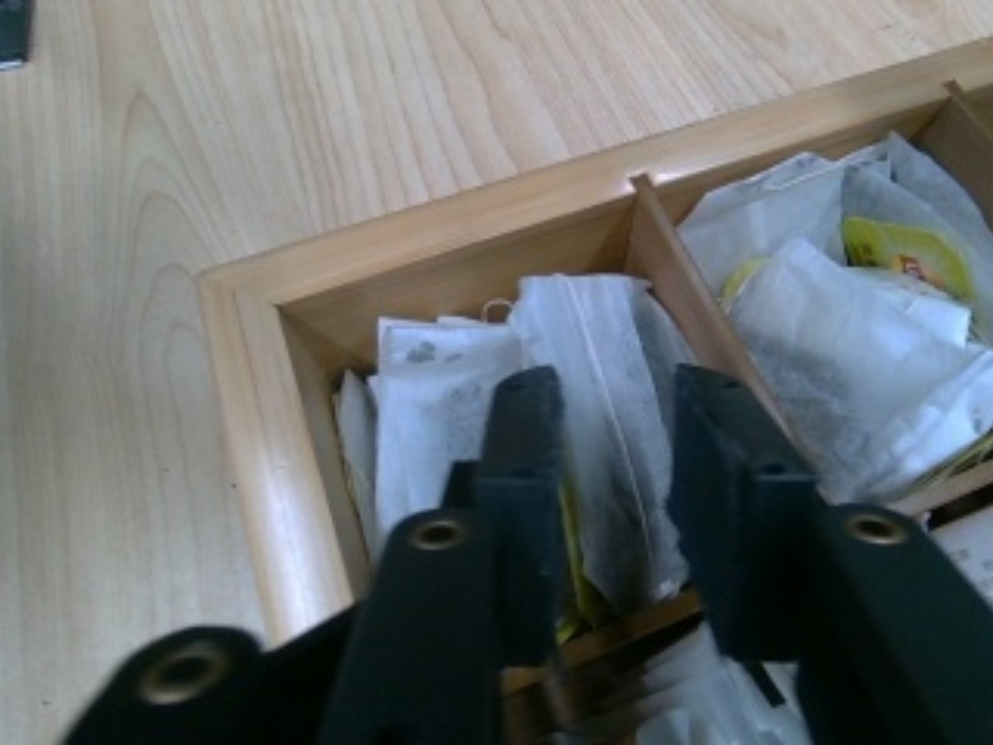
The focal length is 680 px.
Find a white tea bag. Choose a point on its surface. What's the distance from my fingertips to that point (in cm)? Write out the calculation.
Where the fingertips would meet: pixel (610, 424), depth ~ 11.2 cm
White tea bag: pixel (889, 395), depth ~ 11.1 cm
Forward = object depth - fingertip depth = 11.1 - 11.2 = -0.1 cm
Right of the fingertips ~ 4.6 cm
Down from the fingertips ~ -0.5 cm
Total distance = sqrt(forward**2 + right**2 + down**2) = sqrt((-0.1)**2 + 4.6**2 + (-0.5)**2) = 4.6 cm
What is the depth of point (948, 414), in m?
0.10
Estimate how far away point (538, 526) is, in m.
0.07
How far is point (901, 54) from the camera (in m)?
0.24
